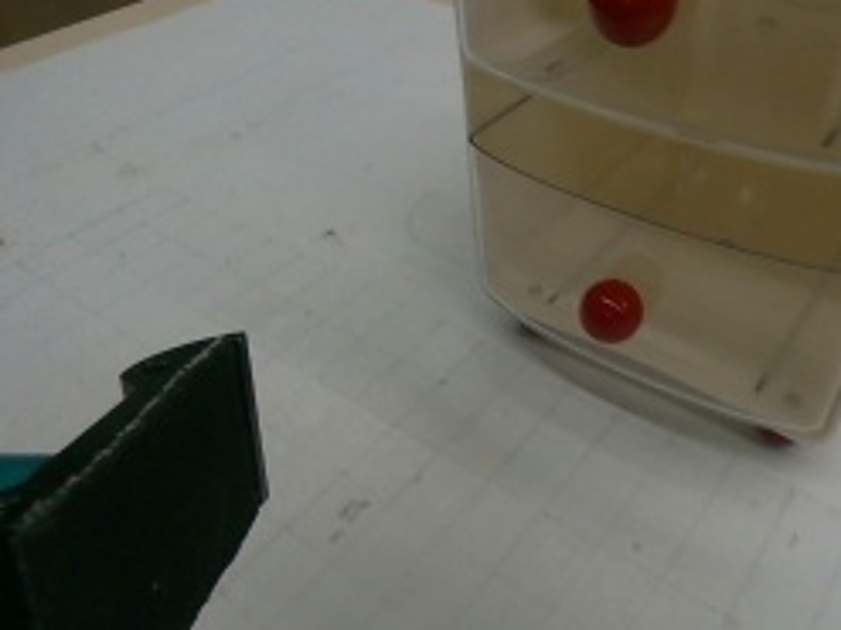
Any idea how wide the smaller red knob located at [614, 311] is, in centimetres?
1.6 centimetres.

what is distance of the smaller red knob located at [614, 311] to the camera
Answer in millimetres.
195 millimetres.

